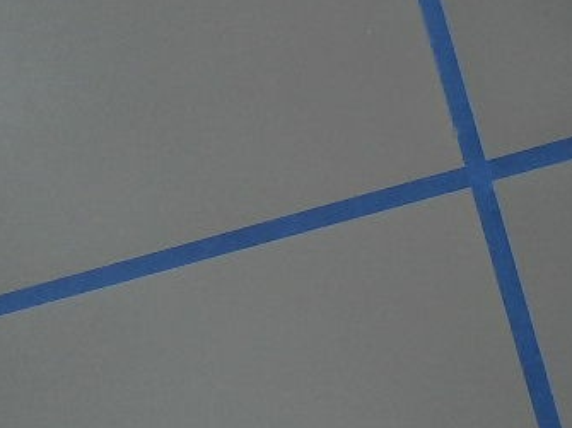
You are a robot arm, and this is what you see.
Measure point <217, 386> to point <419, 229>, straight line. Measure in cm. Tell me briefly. Around 12.4 cm.
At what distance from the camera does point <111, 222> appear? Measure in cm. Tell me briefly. Estimated at 39.9 cm.
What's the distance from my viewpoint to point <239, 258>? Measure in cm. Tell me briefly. About 38.8 cm.
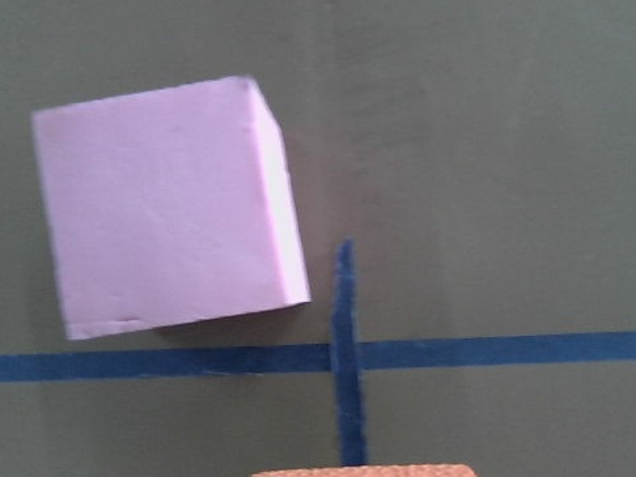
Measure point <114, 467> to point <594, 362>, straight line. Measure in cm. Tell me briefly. Around 17.1 cm.
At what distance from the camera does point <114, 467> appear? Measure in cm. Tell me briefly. Estimated at 21.4 cm.
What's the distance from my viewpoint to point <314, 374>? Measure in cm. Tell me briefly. About 21.2 cm.
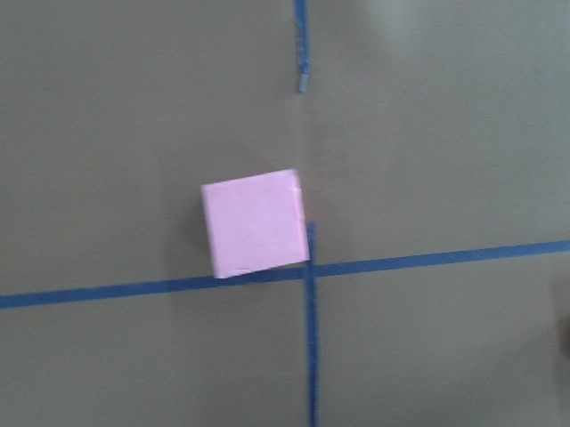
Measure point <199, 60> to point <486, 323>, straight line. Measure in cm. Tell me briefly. Around 32.2 cm.
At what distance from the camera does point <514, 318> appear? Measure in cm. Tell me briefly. Estimated at 35.9 cm.
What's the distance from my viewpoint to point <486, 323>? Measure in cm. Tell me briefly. About 35.6 cm.
